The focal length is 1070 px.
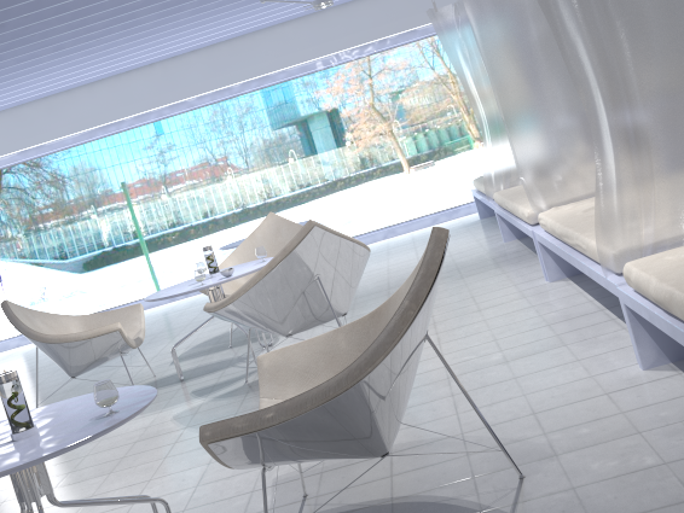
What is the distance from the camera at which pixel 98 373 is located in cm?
771

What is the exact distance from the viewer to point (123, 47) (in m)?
9.54

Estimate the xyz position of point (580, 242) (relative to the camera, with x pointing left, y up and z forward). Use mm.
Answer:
(-1007, 63, 4554)

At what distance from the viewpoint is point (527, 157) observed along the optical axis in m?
5.98

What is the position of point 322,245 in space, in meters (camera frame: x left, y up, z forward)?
(0.10, 0.05, 5.26)

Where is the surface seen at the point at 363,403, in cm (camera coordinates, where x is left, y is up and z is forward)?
(-5, -37, 276)

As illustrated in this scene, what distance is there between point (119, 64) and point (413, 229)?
345 centimetres

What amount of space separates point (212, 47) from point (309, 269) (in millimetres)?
6169

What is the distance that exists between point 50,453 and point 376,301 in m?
4.64

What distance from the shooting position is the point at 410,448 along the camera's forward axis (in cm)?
369

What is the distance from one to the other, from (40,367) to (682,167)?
6659mm

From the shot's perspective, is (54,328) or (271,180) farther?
(271,180)

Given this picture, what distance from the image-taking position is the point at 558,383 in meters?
3.94

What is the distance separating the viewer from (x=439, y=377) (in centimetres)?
457

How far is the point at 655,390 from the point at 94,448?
9.27 ft

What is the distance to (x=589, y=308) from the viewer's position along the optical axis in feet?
16.5

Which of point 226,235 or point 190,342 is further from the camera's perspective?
point 226,235

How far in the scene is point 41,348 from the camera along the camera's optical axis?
6.15 m

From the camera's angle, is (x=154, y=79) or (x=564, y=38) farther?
(x=154, y=79)

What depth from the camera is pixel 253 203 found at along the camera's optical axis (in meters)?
12.9

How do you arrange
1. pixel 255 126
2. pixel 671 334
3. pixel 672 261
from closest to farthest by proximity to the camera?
pixel 671 334
pixel 672 261
pixel 255 126

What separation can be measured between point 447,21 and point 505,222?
1.59 metres

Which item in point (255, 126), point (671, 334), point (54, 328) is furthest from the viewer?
point (255, 126)
